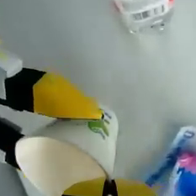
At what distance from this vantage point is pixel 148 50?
201 mm

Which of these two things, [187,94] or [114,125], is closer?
[114,125]

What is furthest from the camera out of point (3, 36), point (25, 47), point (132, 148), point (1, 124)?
point (3, 36)

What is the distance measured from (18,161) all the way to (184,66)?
19.2cm

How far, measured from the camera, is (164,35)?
0.635 ft

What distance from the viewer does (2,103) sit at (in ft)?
0.371

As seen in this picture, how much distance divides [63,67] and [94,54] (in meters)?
0.048

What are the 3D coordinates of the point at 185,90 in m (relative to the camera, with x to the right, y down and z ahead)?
(0.099, -0.009, 0.185)

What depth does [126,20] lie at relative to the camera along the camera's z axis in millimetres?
146

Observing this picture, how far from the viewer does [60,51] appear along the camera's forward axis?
0.244 meters

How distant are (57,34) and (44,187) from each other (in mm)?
205

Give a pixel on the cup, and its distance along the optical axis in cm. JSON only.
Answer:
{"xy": [68, 157], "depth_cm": 10.8}

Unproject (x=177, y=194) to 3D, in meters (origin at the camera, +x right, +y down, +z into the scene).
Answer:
(0.081, 0.101, 0.152)

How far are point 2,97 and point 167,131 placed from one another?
17.1 centimetres

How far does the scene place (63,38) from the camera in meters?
0.243

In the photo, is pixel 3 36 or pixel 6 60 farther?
pixel 3 36

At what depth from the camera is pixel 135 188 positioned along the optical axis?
93 mm

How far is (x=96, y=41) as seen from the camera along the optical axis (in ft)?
0.738
